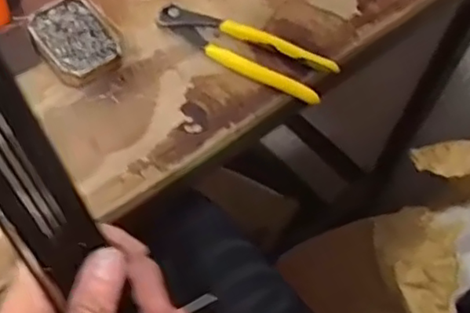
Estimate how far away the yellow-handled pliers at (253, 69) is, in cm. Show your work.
Edges: (158, 24), (317, 94)
Actual size parallel to the image plane: about 15.4 cm
Apparent size = sqrt((317 - 158)^2 + (94 - 24)^2) = 174 px
Focal length: about 610 px
Depth = focal length * actual size / apparent size = 610 * 15.4 / 174 = 54.0 cm
